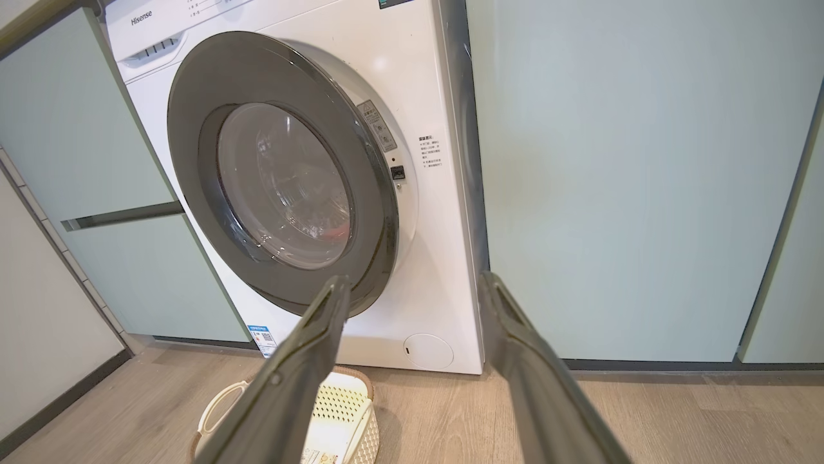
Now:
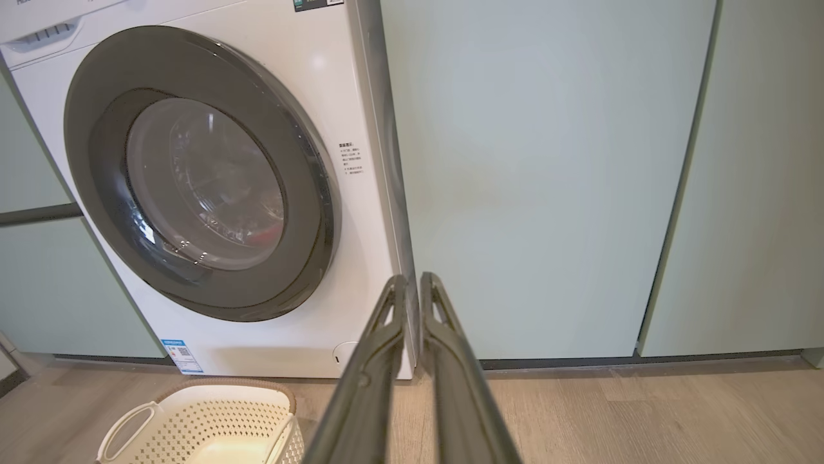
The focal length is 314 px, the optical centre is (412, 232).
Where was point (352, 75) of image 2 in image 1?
[431, 68]
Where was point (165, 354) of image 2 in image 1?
[250, 339]
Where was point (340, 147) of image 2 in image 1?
[419, 140]
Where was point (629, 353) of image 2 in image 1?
[729, 358]
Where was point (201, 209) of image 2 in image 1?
[282, 205]
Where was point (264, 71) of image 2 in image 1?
[346, 71]
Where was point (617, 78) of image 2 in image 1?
[725, 51]
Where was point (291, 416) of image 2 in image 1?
[369, 402]
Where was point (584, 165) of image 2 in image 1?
[684, 149]
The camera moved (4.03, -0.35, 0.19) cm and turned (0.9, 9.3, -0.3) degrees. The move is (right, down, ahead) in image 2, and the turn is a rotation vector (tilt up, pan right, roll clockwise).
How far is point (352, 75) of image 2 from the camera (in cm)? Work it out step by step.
Match in image 1: (431, 68)
Lens distortion: small
Without the rotation = (431, 68) rotated by (-0.9, -9.3, 0.3) degrees = (381, 74)
Shift in x = 381 − 352 = 29 px
Pixels from centre = 381 − 412 = -31 px
Depth = (focal length × move right − pixels from centre × move ahead) / shift = (314 × 4.03 − (-31) × 0.19) / 29 = (1265.42 − (-5.89)) / 29 = 1271.31 / 29 = 43.8 cm
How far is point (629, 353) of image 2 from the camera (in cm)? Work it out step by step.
Match in image 1: (729, 358)
Lens distortion: too large to triangulate
Depth ≈ 62.4 cm
